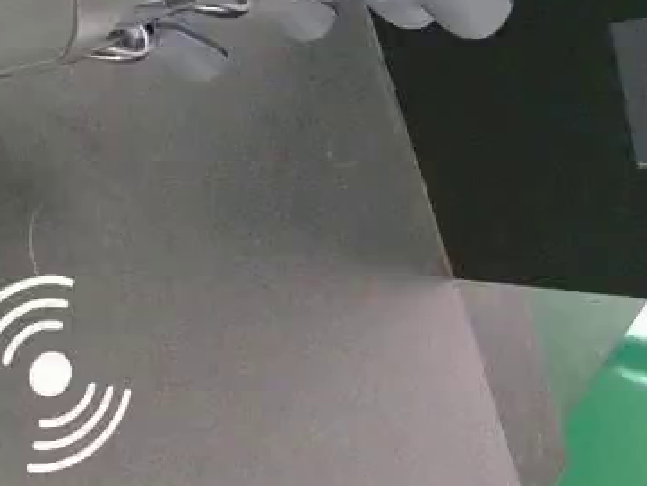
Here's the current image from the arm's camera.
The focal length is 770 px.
Estimate how far from the lens the spot at pixel (58, 431) is. A rough figure will do. Write numbers in words.
Answer: Twenty-two centimetres
What's the distance to the spot at pixel (9, 106) from the camera position? A rough figure will do. Write numbers in words.
Answer: Twenty-one centimetres
What's the camera depth reading for the spot at pixel (586, 108)? A rough figure will do. Write numbers in words.
Answer: Twenty-six centimetres
Compute the depth of the spot at pixel (513, 338) in camera coordinates. A rough figure will do. Write numbers in words.
Answer: Forty centimetres
